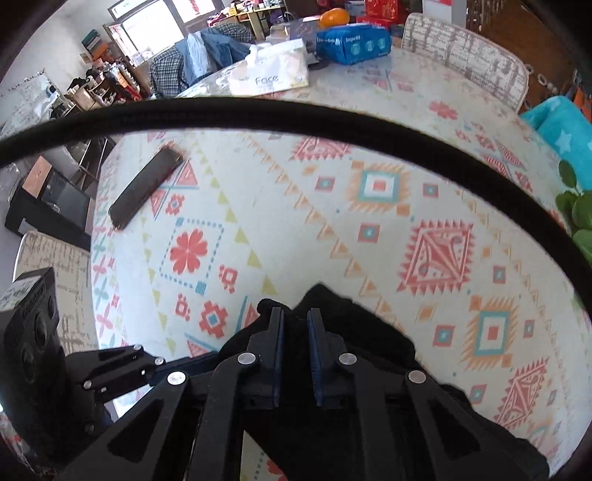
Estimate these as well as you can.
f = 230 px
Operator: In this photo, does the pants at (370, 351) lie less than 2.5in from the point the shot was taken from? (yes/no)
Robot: No
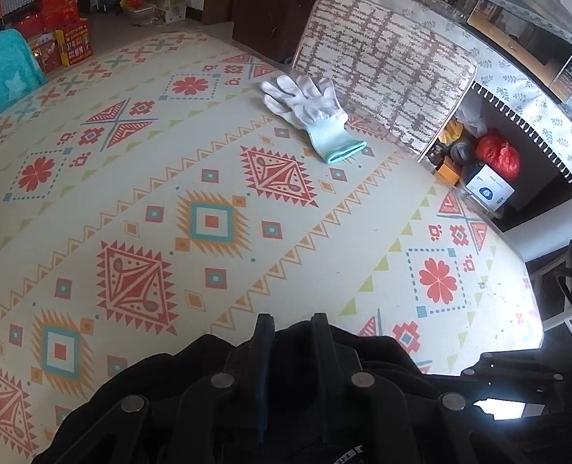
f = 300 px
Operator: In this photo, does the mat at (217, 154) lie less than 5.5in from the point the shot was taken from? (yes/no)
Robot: No
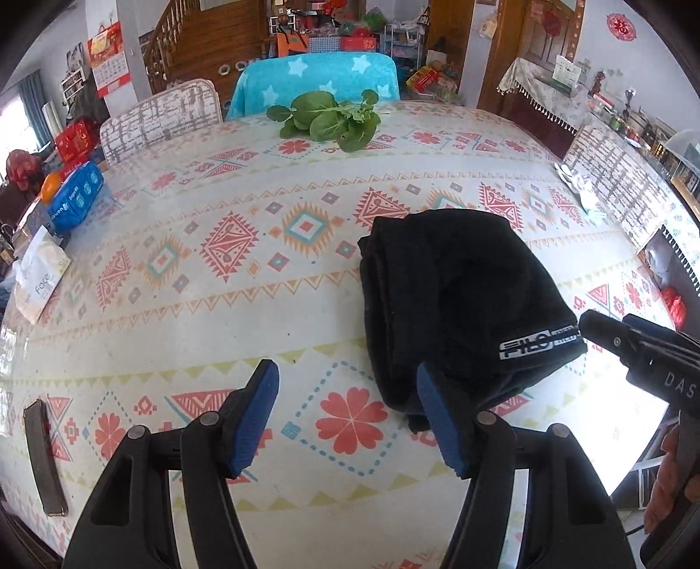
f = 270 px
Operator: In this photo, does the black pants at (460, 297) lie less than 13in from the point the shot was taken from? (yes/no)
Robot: Yes
